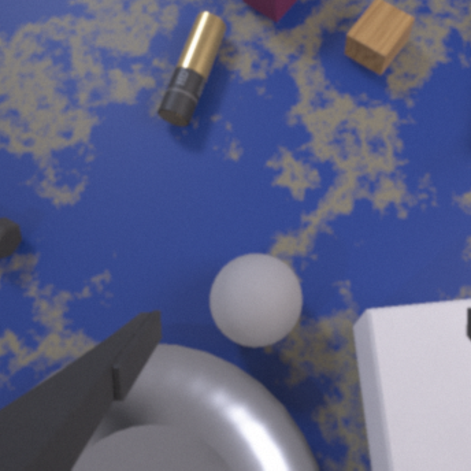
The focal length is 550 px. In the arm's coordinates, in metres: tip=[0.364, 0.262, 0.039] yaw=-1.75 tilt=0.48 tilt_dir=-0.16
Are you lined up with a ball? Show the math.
Ball: pixel (256, 300)
Where the gripper would land: (308, 351)
Offset right in the picture ≈ -0.023 m
Offset up in the picture ≈ 0.019 m
Picture right, in the arm's axes = (cos(yaw), sin(yaw)) = (cos(-1.75), sin(-1.75)) = (-0.178, -0.984)
Picture up, in the arm's axes = (-sin(yaw), cos(yaw)) = (0.984, -0.178)
Move = offset right × picture right + offset up × picture up = -0.023 × (-0.178, -0.984) + 0.019 × (0.984, -0.178) = (0.023, 0.019) m
Goal = tip + move = (0.364, 0.262) + (0.023, 0.019) = (0.387, 0.281) m
Length of the move = √(0.023² + 0.019²) = 0.030 m
Lined up (within 0.02 m)? 0.030 ≥ 0.02, so no
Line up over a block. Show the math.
Block: pixel (447, 393)
Where the gripper would land: (308, 351)
Offset right in the picture ≈ 0.050 m
Offset up in the picture ≈ -0.018 m
Picture right, in the arm's axes = (cos(yaw), sin(yaw)) = (cos(-1.75), sin(-1.75)) = (-0.178, -0.984)
Picture up, in the arm's axes = (-sin(yaw), cos(yaw)) = (0.984, -0.178)
Move = offset right × picture right + offset up × picture up = 0.050 × (-0.178, -0.984) + (-0.018) × (0.984, -0.178) = (-0.027, -0.046) m
Goal = tip + move = (0.364, 0.262) + (-0.027, -0.046) = (0.337, 0.216) m
Length of the move = √((-0.027)² + (-0.046)²) = 0.053 m
Lined up before moving (within 0.02 m)? 0.053 ≥ 0.02, so no
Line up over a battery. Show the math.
Battery: pixel (192, 70)
Where the gripper would land: (308, 351)
Offset right in the picture ≈ -0.061 m
Offset up in the picture ≈ 0.148 m
Picture right, in the arm's axes = (cos(yaw), sin(yaw)) = (cos(-1.75), sin(-1.75)) = (-0.178, -0.984)
Picture up, in the arm's axes = (-sin(yaw), cos(yaw)) = (0.984, -0.178)
Move = offset right × picture right + offset up × picture up = -0.061 × (-0.178, -0.984) + 0.148 × (0.984, -0.178) = (0.156, 0.034) m
Goal = tip + move = (0.364, 0.262) + (0.156, 0.034) = (0.520, 0.296) m
Length of the move = √(0.156² + 0.034²) = 0.160 m
Lined up before moving (within 0.02 m)? 0.160 ≥ 0.02, so no
